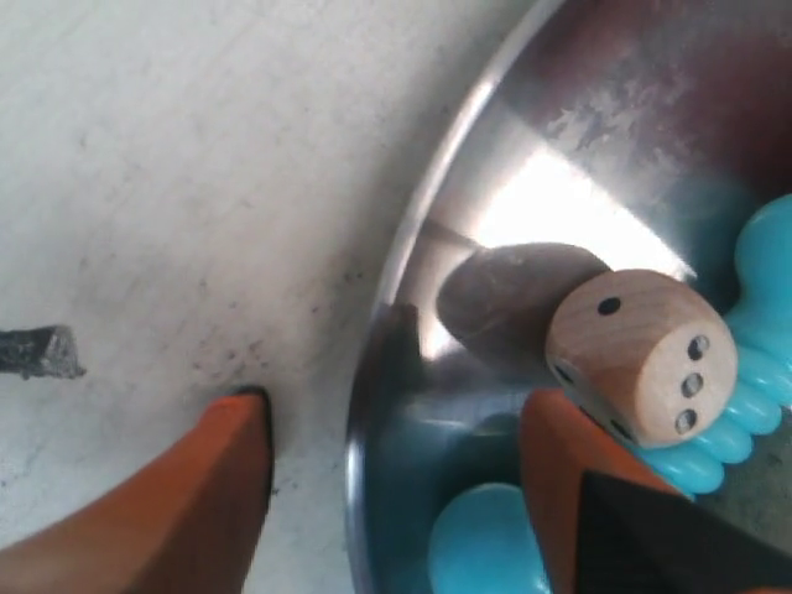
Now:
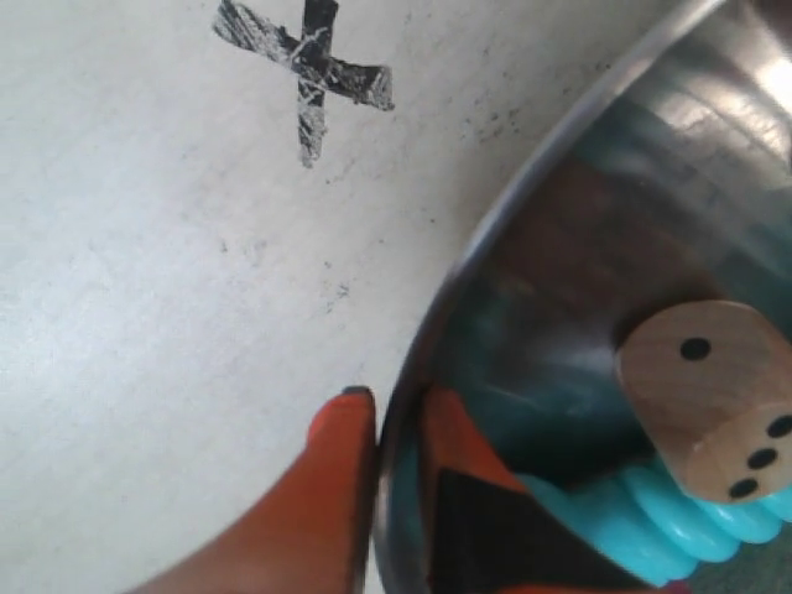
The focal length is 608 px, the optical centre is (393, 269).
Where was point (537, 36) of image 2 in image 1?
[263, 257]
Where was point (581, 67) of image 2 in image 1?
[326, 281]
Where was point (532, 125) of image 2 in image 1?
[281, 355]
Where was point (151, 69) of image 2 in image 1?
out of view
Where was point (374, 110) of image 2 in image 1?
[55, 382]
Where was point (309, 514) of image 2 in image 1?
on the gripper
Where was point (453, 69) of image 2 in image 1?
[160, 312]
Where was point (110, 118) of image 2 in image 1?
out of view
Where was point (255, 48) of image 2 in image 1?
out of view
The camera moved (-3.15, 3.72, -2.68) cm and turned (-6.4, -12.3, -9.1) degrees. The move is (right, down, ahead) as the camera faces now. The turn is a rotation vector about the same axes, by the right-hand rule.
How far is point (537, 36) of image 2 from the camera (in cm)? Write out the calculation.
In image 1: (263, 257)
Lens distortion: small
Corrected for the turn = (263, 257) rotated by (6.4, 12.3, 9.1) degrees = (403, 180)
Parallax in y = 180 - 36 = 144 px
Pixels from centre = 180 - 269 = -89 px
Depth = (focal length * move down - pixels from centre * move ahead) / parallax = (608 * 3.72 - (-89) * (-2.68)) / 144 = (2261.76 - 238.52) / 144 = 2023.24 / 144 = 14.1 cm
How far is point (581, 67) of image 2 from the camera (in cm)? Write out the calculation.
In image 1: (326, 281)
Lens distortion: small
Corrected for the turn = (326, 281) rotated by (6.4, 12.3, 9.1) degrees = (461, 213)
Parallax in y = 213 - 67 = 146 px
Pixels from centre = 213 - 269 = -56 px
Depth = (focal length * move down - pixels from centre * move ahead) / parallax = (608 * 3.72 - (-56) * (-2.68)) / 146 = (2261.76 - 150.08) / 146 = 2111.68 / 146 = 14.5 cm
